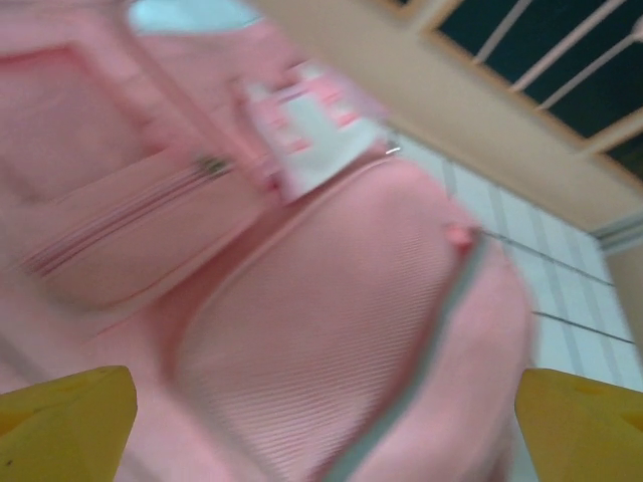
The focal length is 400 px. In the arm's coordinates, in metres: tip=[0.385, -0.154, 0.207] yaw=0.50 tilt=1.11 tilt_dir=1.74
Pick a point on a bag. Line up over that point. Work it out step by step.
Bag: pixel (338, 335)
Where the gripper would land: (201, 426)
Error right in the picture ≈ 0.057 m
Error up in the picture ≈ 0.044 m
Picture right, in the arm's axes = (cos(yaw), sin(yaw)) = (cos(0.50), sin(0.50)) = (0.878, 0.479)
Picture up, in the arm's axes = (-sin(yaw), cos(yaw)) = (-0.479, 0.878)
Move = error right × picture right + error up × picture up = 0.057 × (0.878, 0.479) + 0.044 × (-0.479, 0.878) = (0.029, 0.066) m
Goal = tip + move = (0.385, -0.154) + (0.029, 0.066) = (0.414, -0.088) m
Length of the move = √(0.029² + 0.066²) = 0.072 m
Lined up before moving (within 0.02 m)? 0.072 ≥ 0.02, so no
